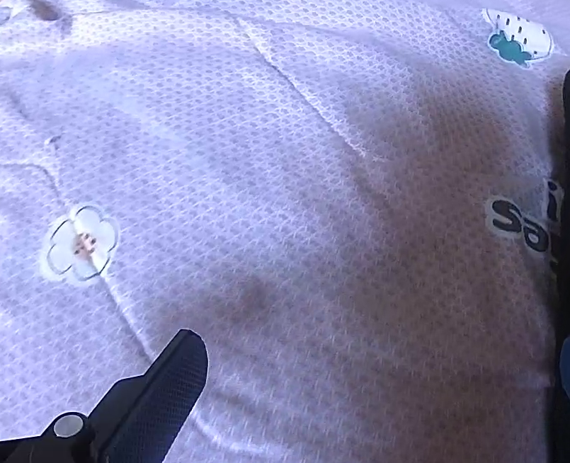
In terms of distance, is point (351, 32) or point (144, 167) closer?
point (144, 167)

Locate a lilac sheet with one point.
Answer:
(239, 134)

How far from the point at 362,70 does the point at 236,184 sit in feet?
0.322

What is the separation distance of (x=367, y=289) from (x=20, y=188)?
6.22 inches

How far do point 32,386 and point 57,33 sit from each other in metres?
0.196

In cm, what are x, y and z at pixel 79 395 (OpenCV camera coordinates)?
(-7.3, 5.5, 13.0)

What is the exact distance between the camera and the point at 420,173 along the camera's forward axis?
0.191 m

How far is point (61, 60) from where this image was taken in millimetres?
211

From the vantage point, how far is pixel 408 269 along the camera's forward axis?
165 millimetres

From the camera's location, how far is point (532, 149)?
0.205 meters

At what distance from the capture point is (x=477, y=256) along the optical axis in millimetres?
170

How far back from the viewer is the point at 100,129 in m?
0.189

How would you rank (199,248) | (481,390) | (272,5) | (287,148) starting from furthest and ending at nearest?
(272,5)
(287,148)
(199,248)
(481,390)

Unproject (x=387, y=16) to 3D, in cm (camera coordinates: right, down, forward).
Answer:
(5.7, -13.0, 23.4)

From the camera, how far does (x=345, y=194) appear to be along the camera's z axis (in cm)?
18.0

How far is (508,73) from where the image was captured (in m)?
0.227

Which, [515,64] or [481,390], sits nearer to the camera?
[481,390]

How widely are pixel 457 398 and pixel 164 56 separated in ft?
0.690
